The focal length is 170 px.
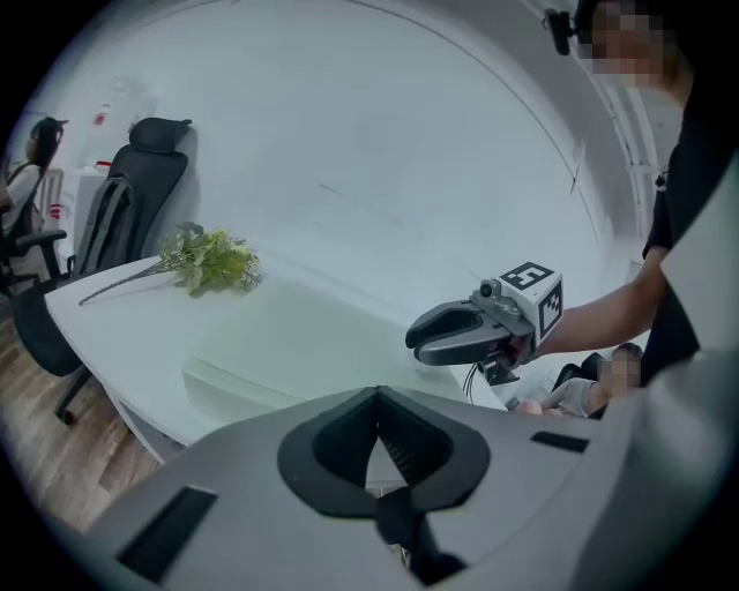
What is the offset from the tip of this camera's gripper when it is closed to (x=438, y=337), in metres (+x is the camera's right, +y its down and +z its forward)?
(0.065, -0.009, 0.069)

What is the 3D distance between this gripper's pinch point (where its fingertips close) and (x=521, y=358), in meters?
0.18

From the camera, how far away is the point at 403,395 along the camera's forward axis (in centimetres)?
9.5

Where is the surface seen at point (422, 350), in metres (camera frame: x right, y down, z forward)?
(0.053, 0.056, 0.173)

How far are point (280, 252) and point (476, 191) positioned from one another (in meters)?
0.85

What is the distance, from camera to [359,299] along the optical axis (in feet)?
2.36

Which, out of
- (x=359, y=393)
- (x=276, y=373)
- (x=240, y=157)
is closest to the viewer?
(x=359, y=393)

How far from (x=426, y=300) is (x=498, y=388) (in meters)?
1.09

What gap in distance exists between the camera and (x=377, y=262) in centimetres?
67.8

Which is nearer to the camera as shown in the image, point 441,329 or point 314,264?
point 441,329

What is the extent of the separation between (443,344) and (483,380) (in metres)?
0.45

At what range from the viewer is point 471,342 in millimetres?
162

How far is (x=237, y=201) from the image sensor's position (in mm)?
512

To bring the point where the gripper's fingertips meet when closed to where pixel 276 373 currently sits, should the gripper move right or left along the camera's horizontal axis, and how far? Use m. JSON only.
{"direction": "left", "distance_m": 0.113}

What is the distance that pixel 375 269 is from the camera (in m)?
0.69

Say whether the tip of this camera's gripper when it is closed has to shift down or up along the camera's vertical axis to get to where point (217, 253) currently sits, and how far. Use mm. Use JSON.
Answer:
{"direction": "up", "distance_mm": 132}

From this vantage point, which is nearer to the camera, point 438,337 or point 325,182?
point 438,337

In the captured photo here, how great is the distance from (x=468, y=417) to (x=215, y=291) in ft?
1.27

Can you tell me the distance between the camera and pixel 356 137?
50.4cm

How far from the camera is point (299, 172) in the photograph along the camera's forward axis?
52.1 centimetres

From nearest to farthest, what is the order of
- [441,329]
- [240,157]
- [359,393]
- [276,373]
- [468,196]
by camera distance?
[359,393]
[276,373]
[441,329]
[240,157]
[468,196]

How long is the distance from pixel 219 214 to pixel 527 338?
916mm

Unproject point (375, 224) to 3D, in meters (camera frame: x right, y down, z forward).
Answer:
(0.018, -0.273, 0.627)

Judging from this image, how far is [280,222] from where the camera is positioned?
1.870ft

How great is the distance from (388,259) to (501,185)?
663 millimetres

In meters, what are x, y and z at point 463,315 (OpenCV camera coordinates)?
(0.126, 0.026, 0.220)

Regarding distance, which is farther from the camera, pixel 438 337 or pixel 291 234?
pixel 291 234
